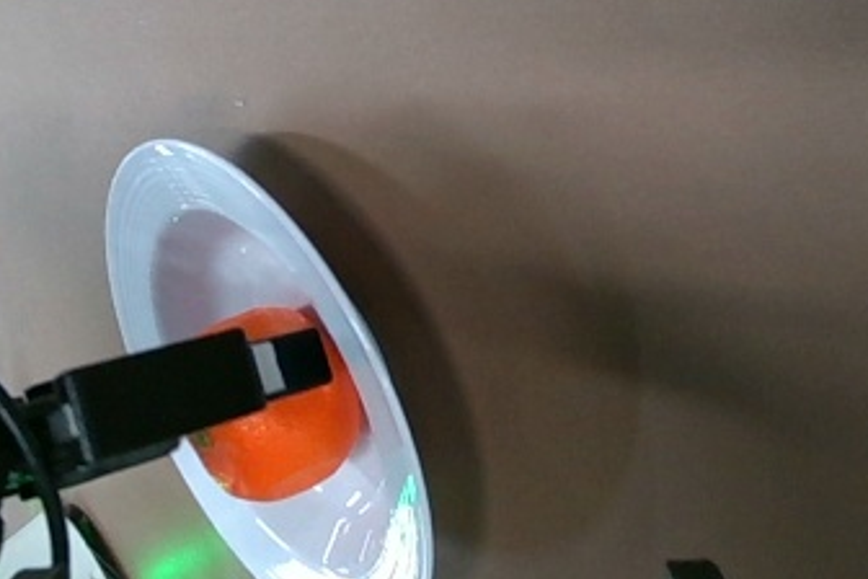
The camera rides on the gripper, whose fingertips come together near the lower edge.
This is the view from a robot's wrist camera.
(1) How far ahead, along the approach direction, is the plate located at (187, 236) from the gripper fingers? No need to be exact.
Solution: approximately 0.26 meters
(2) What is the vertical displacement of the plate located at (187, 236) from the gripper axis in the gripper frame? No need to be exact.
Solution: 0.02 meters up
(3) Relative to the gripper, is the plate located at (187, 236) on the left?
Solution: yes
